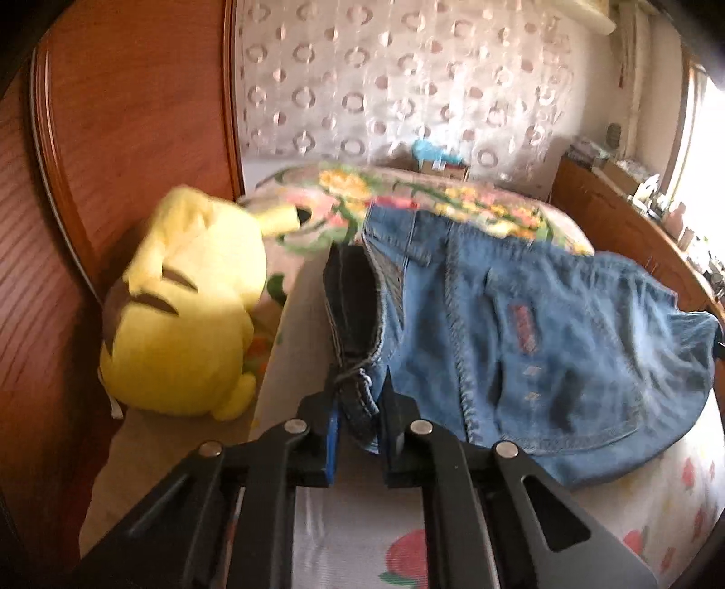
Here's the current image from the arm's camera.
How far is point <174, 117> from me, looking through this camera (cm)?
Roughly 46.1 cm
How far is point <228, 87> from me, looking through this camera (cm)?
Roughly 64.1 cm
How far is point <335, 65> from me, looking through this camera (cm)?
Roughly 123.6 cm
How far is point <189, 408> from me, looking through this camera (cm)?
Roughly 29.6 cm
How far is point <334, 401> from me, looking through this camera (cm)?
Roughly 9.4 cm
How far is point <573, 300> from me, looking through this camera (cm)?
Roughly 20.3 cm
